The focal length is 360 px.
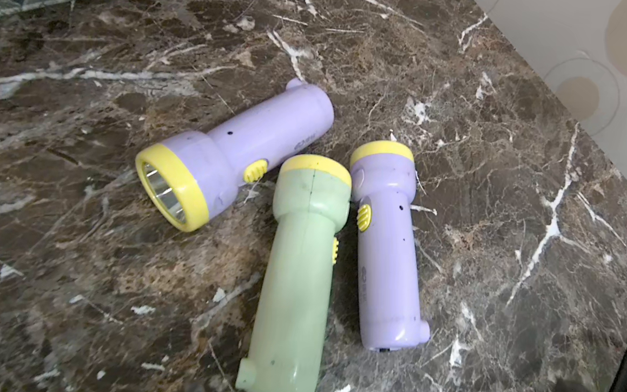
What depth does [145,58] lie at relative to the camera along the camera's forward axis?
271 mm

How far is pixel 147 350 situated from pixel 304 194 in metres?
0.105

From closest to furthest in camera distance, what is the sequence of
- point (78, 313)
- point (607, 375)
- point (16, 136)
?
1. point (78, 313)
2. point (16, 136)
3. point (607, 375)

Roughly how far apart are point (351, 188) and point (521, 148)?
0.214 m

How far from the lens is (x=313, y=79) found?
0.303 meters

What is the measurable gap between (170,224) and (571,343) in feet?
0.987

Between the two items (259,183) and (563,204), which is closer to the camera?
(259,183)

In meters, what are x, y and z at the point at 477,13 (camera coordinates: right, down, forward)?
(0.206, -0.214, 0.425)

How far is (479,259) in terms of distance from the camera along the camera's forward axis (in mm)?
269

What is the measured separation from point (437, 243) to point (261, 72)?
0.599ft

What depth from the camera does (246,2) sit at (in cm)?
32.0

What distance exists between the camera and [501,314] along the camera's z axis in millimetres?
253

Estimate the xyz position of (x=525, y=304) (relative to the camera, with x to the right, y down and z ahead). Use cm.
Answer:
(16.8, 8.0, 26.2)

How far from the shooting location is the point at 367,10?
14.31 inches

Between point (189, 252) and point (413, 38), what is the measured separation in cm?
28.9

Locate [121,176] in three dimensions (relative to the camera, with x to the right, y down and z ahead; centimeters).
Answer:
(-10.6, -1.1, 23.1)

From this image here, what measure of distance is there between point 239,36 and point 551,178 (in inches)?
12.41

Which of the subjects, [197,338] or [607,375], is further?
[607,375]

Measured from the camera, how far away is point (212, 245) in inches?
8.91

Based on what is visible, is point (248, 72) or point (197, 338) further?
point (248, 72)

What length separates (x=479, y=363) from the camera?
9.16 inches

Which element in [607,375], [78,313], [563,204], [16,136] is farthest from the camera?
[563,204]

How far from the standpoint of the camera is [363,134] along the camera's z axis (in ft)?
0.960
